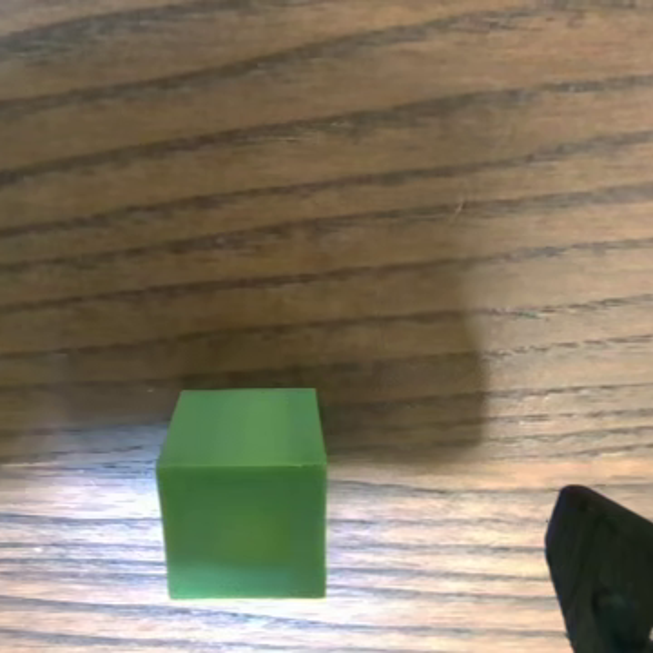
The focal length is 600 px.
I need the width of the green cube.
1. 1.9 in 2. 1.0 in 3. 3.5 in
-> 2.
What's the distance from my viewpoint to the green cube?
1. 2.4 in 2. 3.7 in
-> 2.
